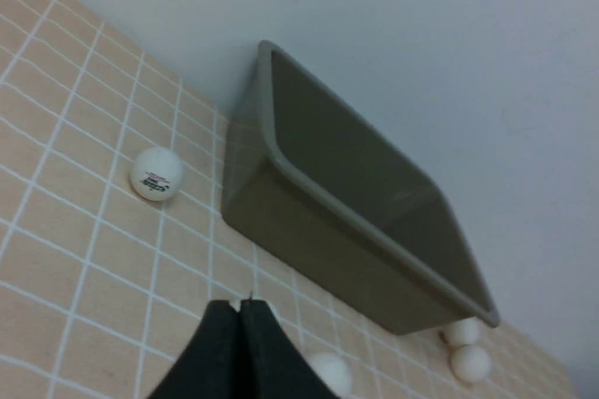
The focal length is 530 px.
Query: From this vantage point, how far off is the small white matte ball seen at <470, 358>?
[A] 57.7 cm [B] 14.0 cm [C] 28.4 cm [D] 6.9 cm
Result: A
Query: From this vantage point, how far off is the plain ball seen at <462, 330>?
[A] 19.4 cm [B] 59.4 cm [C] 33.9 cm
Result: B
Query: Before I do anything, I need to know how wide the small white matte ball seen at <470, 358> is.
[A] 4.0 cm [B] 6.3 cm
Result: A
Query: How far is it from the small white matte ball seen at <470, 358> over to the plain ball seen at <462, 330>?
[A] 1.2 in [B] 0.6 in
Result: A
